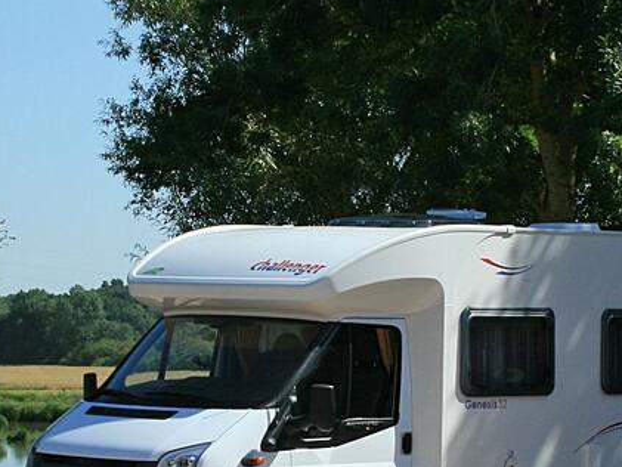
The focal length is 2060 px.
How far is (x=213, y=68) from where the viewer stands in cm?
2532

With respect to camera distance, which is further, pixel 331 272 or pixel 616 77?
pixel 616 77

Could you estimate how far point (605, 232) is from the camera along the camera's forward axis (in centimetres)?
1643

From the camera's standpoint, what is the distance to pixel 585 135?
2146 cm

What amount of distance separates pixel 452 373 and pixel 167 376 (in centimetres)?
210

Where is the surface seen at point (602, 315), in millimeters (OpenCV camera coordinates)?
(2321, 654, 16327)

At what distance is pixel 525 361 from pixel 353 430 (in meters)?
1.73

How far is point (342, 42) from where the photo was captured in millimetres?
24526

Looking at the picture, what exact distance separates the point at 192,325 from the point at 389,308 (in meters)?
1.45

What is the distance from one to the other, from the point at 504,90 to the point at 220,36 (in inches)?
399

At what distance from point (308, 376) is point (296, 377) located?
122mm

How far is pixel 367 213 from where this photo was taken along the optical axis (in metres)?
32.5

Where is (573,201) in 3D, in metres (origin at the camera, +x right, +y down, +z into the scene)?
(3.15, -0.38, 24.57)

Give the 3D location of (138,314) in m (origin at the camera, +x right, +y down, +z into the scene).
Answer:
(-6.66, 3.11, 79.97)

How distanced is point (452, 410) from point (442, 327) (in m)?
0.62

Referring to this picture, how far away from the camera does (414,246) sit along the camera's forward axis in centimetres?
1501

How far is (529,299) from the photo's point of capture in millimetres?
15778

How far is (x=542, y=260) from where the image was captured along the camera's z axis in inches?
627

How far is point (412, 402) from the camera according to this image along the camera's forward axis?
15.2 metres
